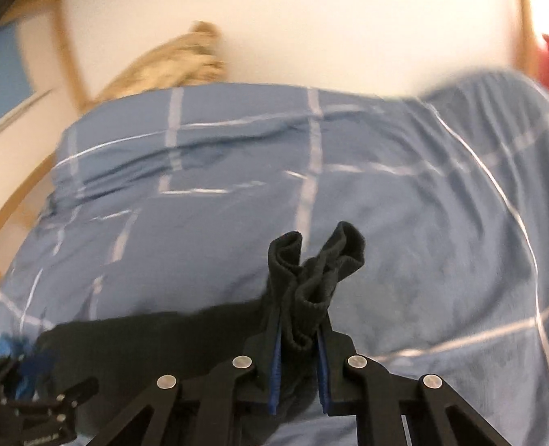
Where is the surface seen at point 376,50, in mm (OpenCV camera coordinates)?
(300, -556, 601)

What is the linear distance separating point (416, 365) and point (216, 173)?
1.420ft

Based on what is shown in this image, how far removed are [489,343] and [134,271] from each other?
449 mm

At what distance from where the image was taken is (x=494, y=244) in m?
0.223

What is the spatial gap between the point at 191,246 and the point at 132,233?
0.151 m

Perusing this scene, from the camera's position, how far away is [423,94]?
2.096 ft

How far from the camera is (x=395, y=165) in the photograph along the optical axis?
37.3cm

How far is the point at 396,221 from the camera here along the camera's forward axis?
0.949 feet

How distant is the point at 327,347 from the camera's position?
0.260ft

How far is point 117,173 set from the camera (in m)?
0.540

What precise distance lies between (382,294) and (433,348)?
0.080 meters

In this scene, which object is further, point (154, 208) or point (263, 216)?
point (154, 208)

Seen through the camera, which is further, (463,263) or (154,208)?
(154,208)

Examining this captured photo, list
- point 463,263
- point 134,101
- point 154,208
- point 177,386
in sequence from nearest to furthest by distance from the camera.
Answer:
1. point 177,386
2. point 463,263
3. point 154,208
4. point 134,101

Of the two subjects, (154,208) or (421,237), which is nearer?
(421,237)

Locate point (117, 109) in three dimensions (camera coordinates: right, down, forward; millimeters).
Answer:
(-400, -292, 491)

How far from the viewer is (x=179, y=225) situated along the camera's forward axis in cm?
37.3

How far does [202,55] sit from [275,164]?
1.032ft

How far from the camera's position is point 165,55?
0.479 meters

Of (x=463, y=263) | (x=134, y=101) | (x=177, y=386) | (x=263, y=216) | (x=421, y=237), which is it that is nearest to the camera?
(x=177, y=386)

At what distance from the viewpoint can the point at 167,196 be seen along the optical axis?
435 mm

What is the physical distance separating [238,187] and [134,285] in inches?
9.18

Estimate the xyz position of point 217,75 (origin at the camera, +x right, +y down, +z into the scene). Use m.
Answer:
(-0.196, -0.483, 0.703)
